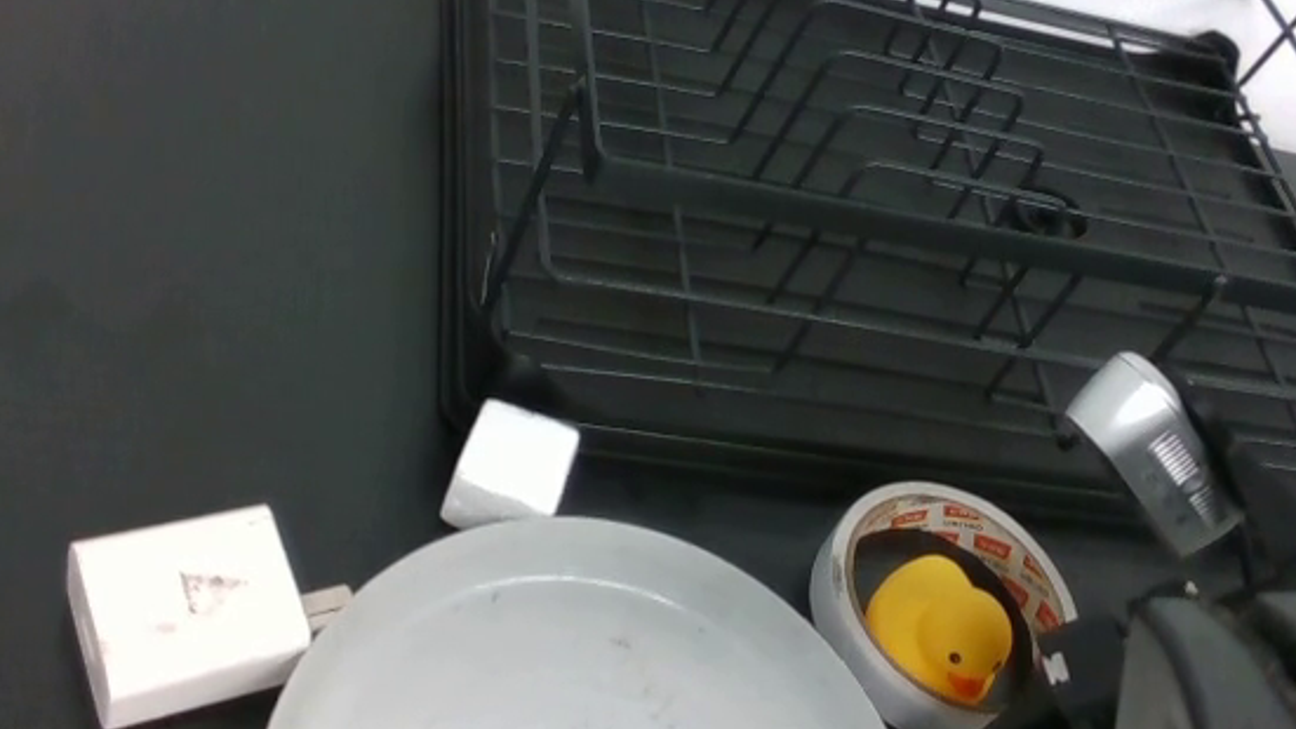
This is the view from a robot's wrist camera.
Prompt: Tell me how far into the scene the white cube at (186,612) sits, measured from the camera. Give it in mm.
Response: Approx. 386 millimeters

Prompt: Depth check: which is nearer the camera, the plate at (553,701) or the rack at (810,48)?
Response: The plate

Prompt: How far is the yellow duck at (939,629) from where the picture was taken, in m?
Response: Approx. 0.471 meters

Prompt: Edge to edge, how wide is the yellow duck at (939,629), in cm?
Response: Approx. 5.0 centimeters

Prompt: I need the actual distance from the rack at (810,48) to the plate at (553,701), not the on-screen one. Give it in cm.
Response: Approx. 38.9 centimeters

